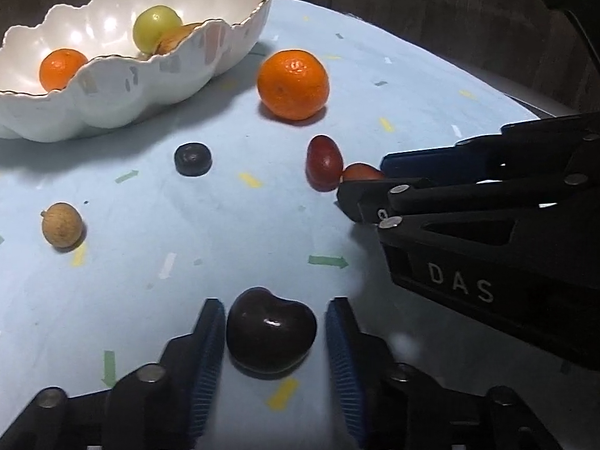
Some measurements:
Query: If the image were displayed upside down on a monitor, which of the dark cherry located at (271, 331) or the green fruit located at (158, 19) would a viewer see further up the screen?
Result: the dark cherry
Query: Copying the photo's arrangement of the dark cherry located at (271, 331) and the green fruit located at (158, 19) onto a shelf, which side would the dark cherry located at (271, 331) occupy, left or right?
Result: right
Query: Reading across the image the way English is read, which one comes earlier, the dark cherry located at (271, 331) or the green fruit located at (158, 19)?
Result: the green fruit
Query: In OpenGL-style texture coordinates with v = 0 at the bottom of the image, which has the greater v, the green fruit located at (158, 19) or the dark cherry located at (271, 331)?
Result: the green fruit
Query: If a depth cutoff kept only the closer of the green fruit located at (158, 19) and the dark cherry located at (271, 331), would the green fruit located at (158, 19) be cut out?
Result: yes
